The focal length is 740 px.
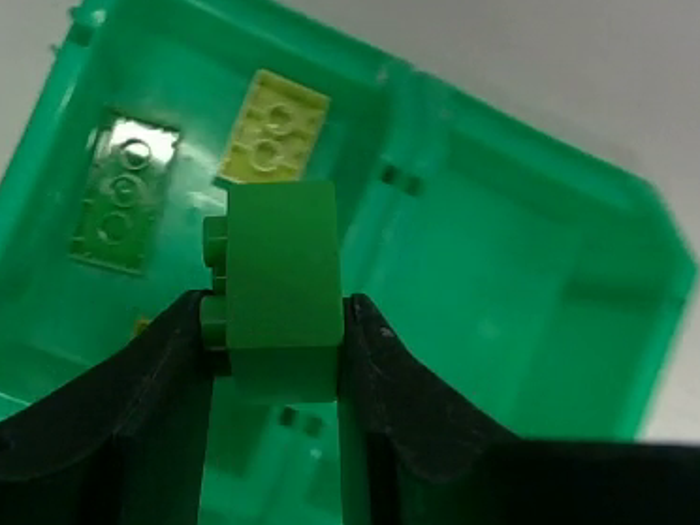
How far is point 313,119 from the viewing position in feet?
0.996

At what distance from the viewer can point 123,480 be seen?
70 millimetres

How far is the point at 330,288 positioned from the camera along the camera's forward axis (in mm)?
122

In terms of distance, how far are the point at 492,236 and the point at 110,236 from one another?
17.0cm

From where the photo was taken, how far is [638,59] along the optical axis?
35.8cm

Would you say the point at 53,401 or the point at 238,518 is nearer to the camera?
the point at 53,401

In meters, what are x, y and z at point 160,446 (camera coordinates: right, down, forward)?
(-0.023, 0.022, 0.089)

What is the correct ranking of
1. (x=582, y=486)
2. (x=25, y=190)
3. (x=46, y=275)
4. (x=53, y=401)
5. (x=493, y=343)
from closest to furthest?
1. (x=582, y=486)
2. (x=53, y=401)
3. (x=25, y=190)
4. (x=46, y=275)
5. (x=493, y=343)

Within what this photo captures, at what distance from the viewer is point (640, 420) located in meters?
0.277

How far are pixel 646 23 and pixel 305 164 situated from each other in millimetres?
185

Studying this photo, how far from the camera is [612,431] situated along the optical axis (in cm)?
27.7

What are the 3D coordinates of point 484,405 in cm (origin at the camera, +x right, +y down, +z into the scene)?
(6.1, 6.5, 34.7)

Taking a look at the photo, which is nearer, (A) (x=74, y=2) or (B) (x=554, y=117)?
(A) (x=74, y=2)

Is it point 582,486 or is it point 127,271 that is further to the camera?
point 127,271

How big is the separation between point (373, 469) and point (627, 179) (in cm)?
27.9

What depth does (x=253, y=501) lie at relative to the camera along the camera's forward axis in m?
0.243

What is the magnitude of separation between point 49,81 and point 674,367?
31.2cm

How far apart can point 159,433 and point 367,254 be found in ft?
0.544

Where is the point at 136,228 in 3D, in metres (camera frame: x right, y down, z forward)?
(-0.088, -0.014, 0.299)

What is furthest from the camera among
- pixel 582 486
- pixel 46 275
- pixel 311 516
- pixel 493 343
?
pixel 493 343

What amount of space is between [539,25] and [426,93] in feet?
0.311

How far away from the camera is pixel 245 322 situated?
0.392 feet

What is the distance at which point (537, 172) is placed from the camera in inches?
12.00
